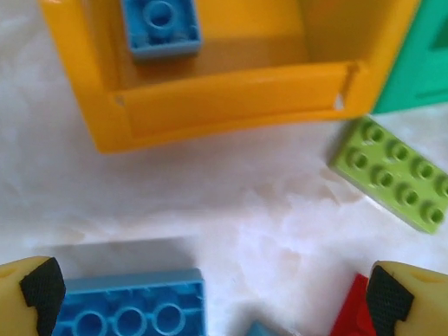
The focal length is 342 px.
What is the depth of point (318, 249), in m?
0.17
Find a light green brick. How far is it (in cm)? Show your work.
Position in the image: (397, 174)
Opposite edges: (343, 136), (445, 212)
Apparent size = √((445 - 343)² + (212 - 136)²) = 127 px
Real size ≈ 6.3 cm
Depth = focal length × real size / apparent size = 342 × 6.3 / 127 = 17.0 cm
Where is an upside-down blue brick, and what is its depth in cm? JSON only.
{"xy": [129, 322], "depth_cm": 14.3}
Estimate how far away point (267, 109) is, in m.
0.14
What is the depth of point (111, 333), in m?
0.14
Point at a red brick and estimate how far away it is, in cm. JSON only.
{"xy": [348, 329], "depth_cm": 16.4}
